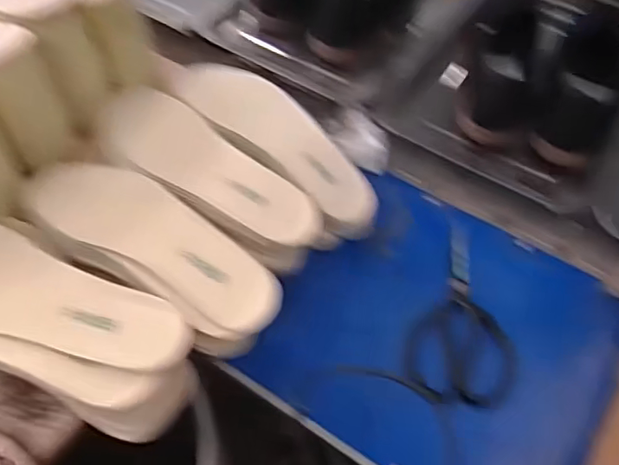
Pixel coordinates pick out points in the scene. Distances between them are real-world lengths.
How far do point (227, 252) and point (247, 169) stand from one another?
10.4 centimetres

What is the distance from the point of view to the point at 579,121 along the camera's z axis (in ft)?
1.939

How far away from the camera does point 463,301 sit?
56.4cm

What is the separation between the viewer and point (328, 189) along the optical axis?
1.949 feet

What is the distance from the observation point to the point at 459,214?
0.637 metres

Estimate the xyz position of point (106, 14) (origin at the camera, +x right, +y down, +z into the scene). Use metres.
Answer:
(-0.200, -0.216, 0.557)

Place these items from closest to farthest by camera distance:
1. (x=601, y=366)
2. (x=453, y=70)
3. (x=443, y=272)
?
1. (x=601, y=366)
2. (x=443, y=272)
3. (x=453, y=70)

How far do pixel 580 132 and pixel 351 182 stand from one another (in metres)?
0.257

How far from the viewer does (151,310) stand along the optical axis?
45.5 centimetres

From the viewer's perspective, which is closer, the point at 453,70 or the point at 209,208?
the point at 209,208

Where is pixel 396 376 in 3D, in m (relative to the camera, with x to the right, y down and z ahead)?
(0.084, 0.140, 0.540)

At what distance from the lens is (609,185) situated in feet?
1.940

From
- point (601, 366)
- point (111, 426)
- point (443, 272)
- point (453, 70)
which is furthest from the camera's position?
point (453, 70)

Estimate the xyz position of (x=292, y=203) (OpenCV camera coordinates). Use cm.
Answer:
(-1.7, -2.8, 54.7)

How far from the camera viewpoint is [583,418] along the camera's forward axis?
0.504 metres

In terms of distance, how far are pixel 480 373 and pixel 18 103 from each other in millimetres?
506

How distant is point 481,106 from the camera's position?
64.4cm

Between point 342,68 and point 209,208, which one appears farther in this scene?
point 342,68

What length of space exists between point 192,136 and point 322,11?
240 mm

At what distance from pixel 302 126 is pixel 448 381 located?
0.303 meters

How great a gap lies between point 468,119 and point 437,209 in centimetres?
11.6

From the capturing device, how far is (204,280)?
1.607 feet
